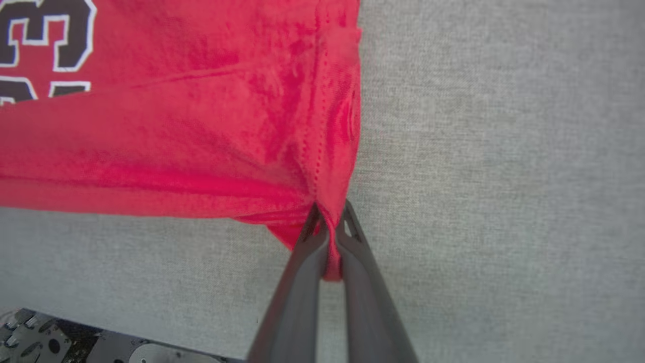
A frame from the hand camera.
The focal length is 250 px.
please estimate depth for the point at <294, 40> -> 11.3 cm
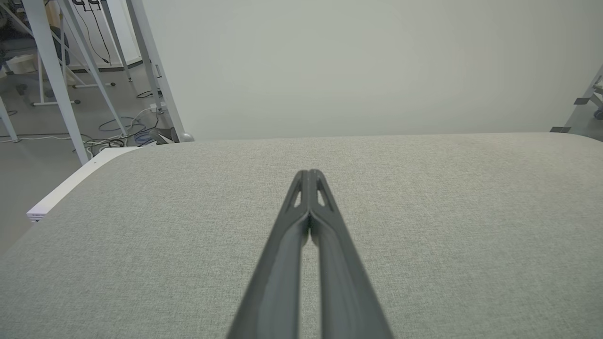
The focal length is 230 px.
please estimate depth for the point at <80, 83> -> 222.1 cm
